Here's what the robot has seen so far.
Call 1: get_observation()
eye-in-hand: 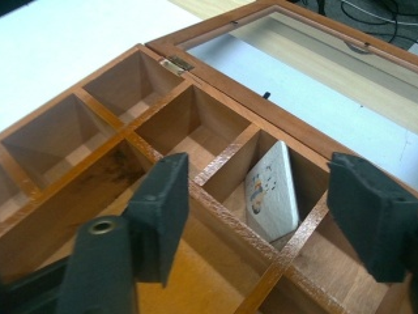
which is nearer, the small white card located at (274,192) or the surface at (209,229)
the small white card located at (274,192)
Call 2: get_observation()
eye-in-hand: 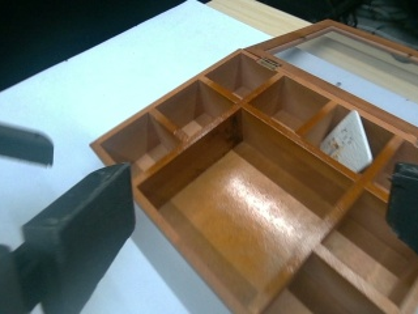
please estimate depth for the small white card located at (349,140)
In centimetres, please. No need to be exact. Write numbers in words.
twenty-four centimetres
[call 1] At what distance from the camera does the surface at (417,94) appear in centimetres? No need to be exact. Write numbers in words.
twenty-four centimetres
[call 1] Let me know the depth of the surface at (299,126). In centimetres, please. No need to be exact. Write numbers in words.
nineteen centimetres
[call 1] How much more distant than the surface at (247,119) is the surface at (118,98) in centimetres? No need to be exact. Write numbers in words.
six centimetres
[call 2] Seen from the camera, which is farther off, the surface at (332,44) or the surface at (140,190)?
the surface at (332,44)
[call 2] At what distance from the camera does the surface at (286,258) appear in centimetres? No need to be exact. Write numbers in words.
twenty-three centimetres
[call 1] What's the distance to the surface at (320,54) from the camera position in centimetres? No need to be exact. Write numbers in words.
twenty-nine centimetres
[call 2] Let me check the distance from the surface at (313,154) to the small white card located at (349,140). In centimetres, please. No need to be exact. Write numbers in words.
four centimetres
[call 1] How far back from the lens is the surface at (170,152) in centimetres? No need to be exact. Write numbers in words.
twenty-four centimetres
